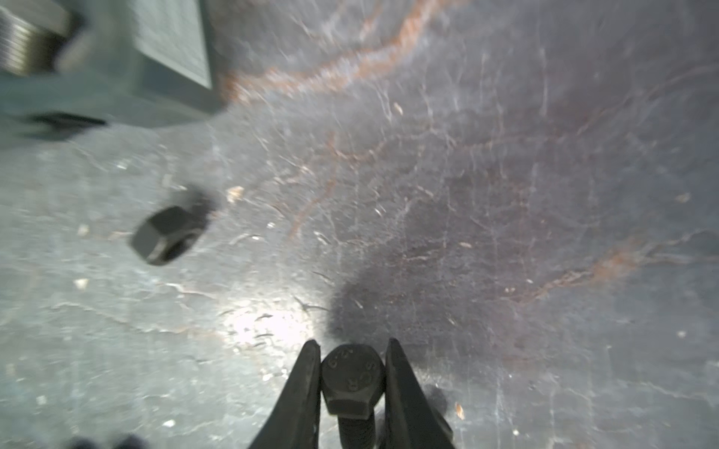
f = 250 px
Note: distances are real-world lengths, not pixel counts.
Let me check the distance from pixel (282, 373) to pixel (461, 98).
132 millimetres
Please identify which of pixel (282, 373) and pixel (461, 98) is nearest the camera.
pixel (461, 98)
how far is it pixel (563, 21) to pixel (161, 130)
159 millimetres
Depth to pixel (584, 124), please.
91 millimetres
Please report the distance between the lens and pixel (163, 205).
111 millimetres
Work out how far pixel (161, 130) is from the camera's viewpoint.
107 millimetres
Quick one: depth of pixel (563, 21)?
88 millimetres
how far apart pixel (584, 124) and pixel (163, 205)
170 millimetres
